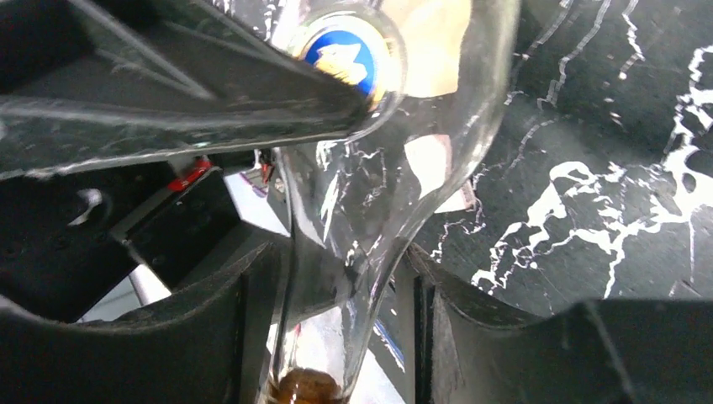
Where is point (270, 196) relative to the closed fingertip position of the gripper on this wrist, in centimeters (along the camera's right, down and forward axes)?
(-11.9, -3.1, 38.2)

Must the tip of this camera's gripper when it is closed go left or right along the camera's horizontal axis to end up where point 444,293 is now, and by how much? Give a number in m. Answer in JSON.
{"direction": "right", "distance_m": 0.029}

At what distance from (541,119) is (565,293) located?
10.8 cm

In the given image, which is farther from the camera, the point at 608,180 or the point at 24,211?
the point at 608,180

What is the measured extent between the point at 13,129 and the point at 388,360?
414mm

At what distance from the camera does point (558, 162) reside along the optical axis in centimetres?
20.1

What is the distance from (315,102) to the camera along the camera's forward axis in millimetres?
88

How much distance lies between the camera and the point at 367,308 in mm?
121

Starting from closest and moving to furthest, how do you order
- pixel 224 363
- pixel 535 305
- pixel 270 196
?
pixel 224 363, pixel 535 305, pixel 270 196

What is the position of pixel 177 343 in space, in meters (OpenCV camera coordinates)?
(-0.028, 0.022, 0.056)

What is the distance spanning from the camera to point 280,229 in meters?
0.55

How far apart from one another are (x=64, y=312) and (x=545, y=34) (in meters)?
0.25

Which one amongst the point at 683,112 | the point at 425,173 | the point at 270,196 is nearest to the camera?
the point at 425,173

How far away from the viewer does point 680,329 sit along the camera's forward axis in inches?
1.29

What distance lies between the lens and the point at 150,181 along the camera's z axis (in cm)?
15.3

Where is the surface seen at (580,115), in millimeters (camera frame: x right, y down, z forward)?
(114, -46, 184)

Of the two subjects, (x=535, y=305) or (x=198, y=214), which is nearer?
(x=198, y=214)

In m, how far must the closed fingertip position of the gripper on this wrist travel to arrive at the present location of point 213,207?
0.07

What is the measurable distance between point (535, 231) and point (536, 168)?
0.133 ft

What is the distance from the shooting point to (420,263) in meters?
0.11

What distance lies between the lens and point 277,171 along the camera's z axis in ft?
1.59

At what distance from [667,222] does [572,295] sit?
7.0cm

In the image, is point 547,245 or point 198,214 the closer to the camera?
point 198,214

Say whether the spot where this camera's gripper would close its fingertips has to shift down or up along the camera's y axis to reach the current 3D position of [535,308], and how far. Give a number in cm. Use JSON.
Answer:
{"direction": "down", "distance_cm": 5.2}

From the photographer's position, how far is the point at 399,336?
15.31 inches

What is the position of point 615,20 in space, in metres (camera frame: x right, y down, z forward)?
(0.115, -0.082, 0.160)

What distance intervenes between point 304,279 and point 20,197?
88 mm
